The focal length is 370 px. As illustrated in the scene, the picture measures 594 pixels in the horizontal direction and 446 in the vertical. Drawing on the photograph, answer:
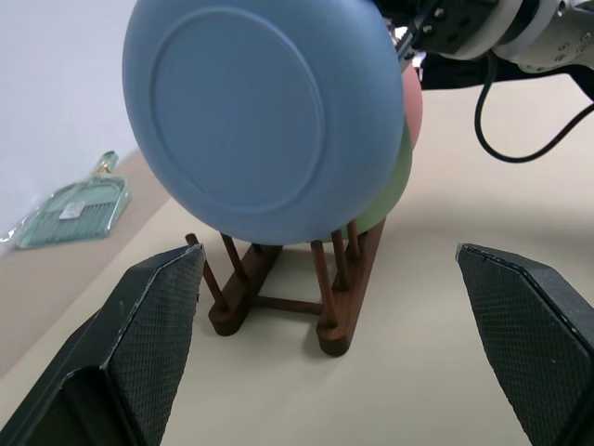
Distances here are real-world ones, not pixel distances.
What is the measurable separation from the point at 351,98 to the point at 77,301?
35.0 centimetres

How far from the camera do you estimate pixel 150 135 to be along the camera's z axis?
0.22 m

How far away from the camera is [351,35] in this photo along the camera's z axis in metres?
0.17

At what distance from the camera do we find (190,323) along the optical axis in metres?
0.09

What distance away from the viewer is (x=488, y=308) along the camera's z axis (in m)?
0.09

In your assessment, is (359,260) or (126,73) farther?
(359,260)

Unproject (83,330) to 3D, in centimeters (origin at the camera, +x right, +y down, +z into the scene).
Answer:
(-3.7, 1.8, 6.3)

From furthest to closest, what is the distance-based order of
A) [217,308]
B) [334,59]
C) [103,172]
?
[103,172] > [217,308] > [334,59]

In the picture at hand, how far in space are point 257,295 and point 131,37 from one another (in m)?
0.22

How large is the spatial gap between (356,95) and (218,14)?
75 mm

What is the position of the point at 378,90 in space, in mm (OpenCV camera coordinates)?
(40, -66, 178)

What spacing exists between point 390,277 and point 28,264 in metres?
0.44

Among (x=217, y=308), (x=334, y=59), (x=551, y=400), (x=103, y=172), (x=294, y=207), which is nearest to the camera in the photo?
(x=551, y=400)

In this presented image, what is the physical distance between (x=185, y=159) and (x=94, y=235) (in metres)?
0.33

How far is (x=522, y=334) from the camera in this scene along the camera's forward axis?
0.239 ft

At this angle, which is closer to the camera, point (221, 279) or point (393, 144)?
point (393, 144)

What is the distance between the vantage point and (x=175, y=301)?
0.08m

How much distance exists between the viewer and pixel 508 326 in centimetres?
7.8

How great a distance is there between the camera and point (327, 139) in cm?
18.2

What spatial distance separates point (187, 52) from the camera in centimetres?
18.5

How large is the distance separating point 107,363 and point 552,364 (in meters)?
0.07

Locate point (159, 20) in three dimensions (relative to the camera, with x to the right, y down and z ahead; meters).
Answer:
(-0.070, -0.103, 0.183)

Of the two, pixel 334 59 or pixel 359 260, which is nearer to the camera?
pixel 334 59
